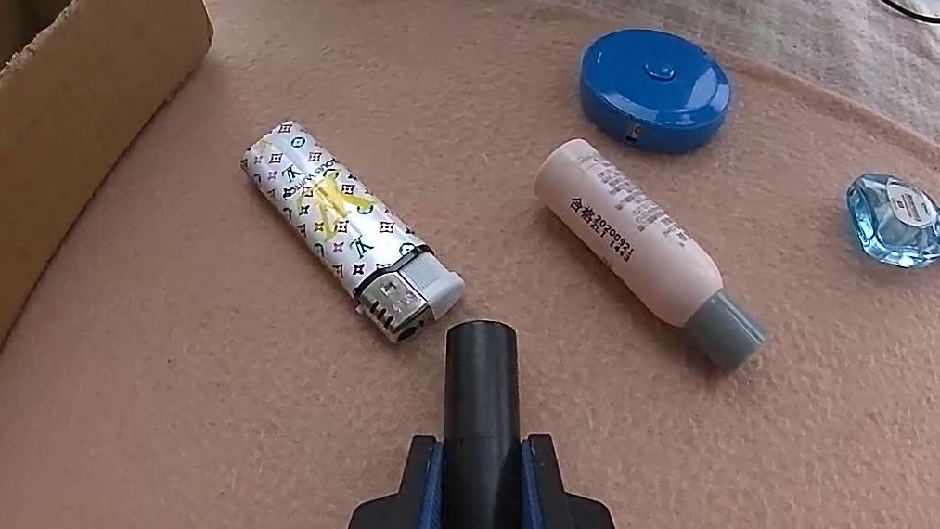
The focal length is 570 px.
Suppose a light puff of air blows the patterned lighter slightly toward the camera's right. Do the patterned lighter and the round blue tape measure end up closer together or further apart?
Closer together.
If a crop box centered on the black cylinder at [478, 404] were slid until it was centered on the round blue tape measure, would it slide left or right?
Right.
If the patterned lighter were pulled directly toward the grey cap at [727, 332], would it move to the right or left in the image?
Right.
Viewing this photo on a small screen that starts at the top and scrolls down, which of the round blue tape measure or the black cylinder at [478, 404] comes into view last?
The black cylinder.
Treating the image as a 2D array with row 0 at the bottom, is the round blue tape measure in a lower-numbered row than the patterned lighter?
No.
